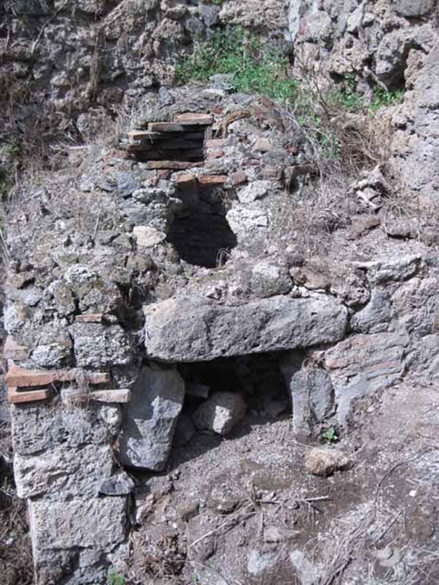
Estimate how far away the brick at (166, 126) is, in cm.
412.5
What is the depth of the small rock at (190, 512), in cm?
302.5
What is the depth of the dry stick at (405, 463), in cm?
293.0
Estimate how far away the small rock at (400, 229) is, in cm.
336.7
